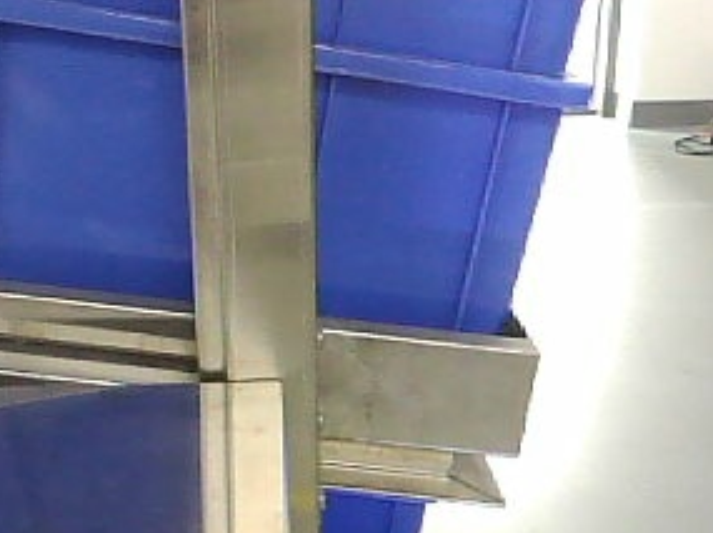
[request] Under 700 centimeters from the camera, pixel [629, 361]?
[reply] Yes
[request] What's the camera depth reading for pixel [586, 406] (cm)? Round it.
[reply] 262 centimeters
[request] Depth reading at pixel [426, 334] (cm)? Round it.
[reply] 73 centimeters
